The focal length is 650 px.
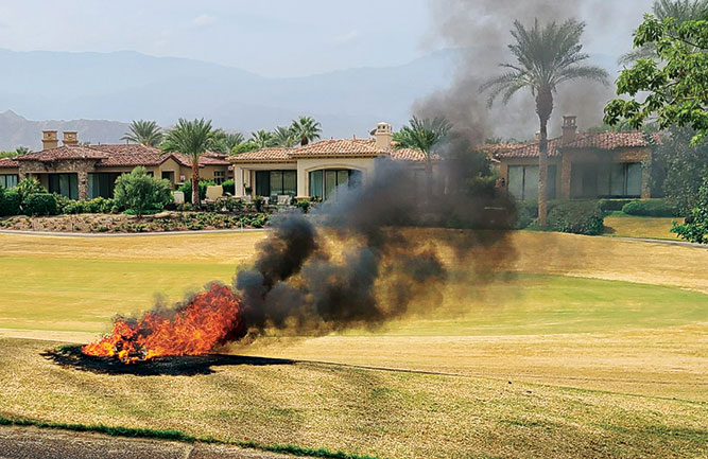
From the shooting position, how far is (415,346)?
17328mm

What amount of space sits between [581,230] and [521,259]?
314cm

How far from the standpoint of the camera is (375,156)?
56.7 metres

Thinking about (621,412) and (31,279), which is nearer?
(621,412)

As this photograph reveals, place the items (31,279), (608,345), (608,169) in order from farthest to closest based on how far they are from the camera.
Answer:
(31,279) → (608,169) → (608,345)

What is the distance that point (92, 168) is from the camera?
6512cm

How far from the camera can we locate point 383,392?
38.5 ft

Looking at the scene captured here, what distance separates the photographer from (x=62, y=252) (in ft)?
126

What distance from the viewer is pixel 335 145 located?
2421 inches

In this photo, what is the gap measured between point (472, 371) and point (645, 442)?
4.76m

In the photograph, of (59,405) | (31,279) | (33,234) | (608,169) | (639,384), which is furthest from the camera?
(33,234)

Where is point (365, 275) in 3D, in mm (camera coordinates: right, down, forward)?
(326, 1274, 18125)

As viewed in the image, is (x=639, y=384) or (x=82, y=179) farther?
(x=82, y=179)

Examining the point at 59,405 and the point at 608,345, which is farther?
the point at 608,345

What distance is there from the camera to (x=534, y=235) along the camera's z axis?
102ft

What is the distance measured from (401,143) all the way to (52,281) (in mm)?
32194

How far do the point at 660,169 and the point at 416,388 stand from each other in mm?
31195

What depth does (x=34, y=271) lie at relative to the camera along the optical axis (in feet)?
101

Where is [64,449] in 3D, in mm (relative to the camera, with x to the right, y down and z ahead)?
(-4068, 3099, 9117)

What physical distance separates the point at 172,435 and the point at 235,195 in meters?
58.7

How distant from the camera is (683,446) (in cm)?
998

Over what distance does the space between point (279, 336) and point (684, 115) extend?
1166 cm

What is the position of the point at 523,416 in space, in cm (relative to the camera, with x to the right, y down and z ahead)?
(284, 312, 1084)
